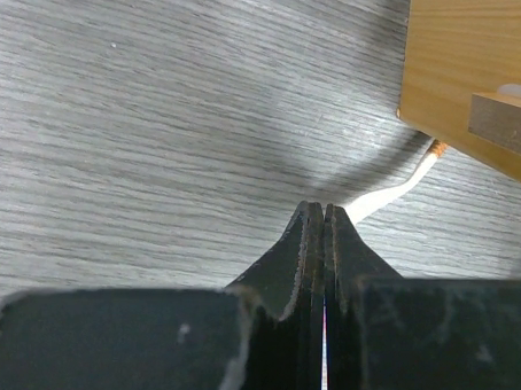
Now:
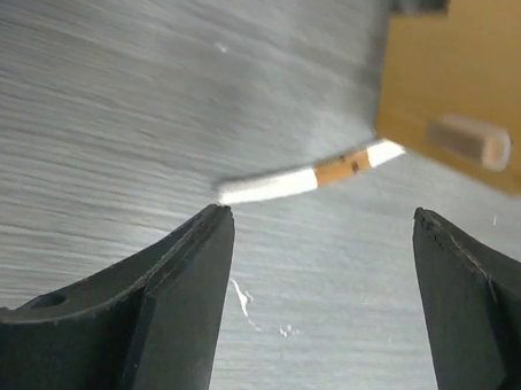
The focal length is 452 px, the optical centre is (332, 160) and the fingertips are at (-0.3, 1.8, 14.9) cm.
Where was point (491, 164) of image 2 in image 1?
out of view
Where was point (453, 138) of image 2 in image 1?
out of view
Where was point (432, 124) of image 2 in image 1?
[479, 99]
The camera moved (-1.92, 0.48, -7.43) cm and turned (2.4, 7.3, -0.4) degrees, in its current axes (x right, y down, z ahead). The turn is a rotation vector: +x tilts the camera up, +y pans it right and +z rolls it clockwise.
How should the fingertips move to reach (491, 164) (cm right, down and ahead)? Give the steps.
In image 1: out of view, so can't triangulate
Depth by eye ≈ 15.4 cm
Right of the camera = (x - centre x) * depth / focal length = (491 - 332) * 15.4 / 452 = 5.4 cm
Down from the camera = (y - centre y) * depth / focal length = (164 - 160) * 15.4 / 452 = 0.1 cm
From the fingertips = (right, down, depth) - fingertips = (5.4, 0.1, 15.4) - (-0.3, 1.8, 14.9) = (5.7, -1.7, 0.5) cm
Is that point where the fingertips would close? no
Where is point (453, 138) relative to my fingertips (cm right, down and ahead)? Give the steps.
In image 1: out of view, so can't triangulate
Depth by eye ≈ 16.6 cm
Right of the camera = (x - centre x) * depth / focal length = (453 - 332) * 16.6 / 452 = 4.4 cm
Down from the camera = (y - centre y) * depth / focal length = (138 - 160) * 16.6 / 452 = -0.8 cm
From the fingertips = (right, down, depth) - fingertips = (4.4, -0.8, 16.6) - (-0.3, 1.8, 14.9) = (4.7, -2.6, 1.7) cm
Is that point where the fingertips would close? no
